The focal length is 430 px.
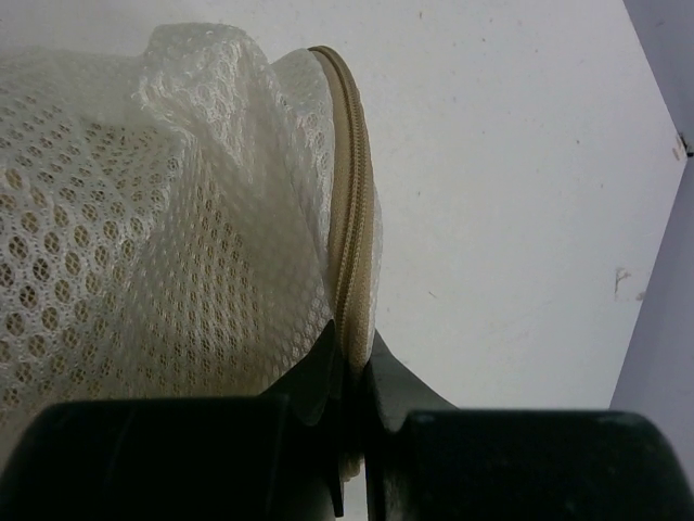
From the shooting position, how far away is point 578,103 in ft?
1.48

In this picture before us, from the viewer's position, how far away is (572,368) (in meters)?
0.50

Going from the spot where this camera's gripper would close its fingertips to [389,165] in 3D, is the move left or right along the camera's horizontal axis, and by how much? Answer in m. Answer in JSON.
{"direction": "right", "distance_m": 0.026}

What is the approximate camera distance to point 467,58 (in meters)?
0.34

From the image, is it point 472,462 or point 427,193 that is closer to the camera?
point 472,462

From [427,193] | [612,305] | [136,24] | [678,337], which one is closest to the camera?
[136,24]

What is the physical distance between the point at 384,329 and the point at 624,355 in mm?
450

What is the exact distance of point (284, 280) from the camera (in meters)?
0.14

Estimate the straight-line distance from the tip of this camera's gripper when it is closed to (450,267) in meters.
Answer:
0.22

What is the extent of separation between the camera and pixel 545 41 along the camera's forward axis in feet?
1.33

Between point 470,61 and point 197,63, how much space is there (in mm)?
290

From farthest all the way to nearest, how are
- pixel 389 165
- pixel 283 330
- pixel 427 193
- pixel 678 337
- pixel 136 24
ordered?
pixel 678 337
pixel 427 193
pixel 389 165
pixel 136 24
pixel 283 330

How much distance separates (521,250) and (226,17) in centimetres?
31.9

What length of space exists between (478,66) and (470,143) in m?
0.06

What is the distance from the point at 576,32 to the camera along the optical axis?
1.429 ft

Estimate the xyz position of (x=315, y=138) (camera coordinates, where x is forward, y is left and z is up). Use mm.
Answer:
(112, 11, 34)

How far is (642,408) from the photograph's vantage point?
0.58 metres

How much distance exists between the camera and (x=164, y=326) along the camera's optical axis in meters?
0.14

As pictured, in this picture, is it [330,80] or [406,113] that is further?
[406,113]

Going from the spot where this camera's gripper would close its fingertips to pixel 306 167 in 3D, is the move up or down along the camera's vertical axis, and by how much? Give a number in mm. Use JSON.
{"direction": "up", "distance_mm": 44}

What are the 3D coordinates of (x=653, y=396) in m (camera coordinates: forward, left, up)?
(0.580, -0.410, -0.178)

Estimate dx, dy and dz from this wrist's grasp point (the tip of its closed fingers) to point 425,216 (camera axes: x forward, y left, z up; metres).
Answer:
(0.185, -0.056, 0.058)

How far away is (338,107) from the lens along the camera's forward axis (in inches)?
4.68

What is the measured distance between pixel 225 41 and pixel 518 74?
1.136 feet

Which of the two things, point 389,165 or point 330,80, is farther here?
point 389,165

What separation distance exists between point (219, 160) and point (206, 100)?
17 millimetres

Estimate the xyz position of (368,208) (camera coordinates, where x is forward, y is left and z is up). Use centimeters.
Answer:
(11.1, -0.3, 1.5)
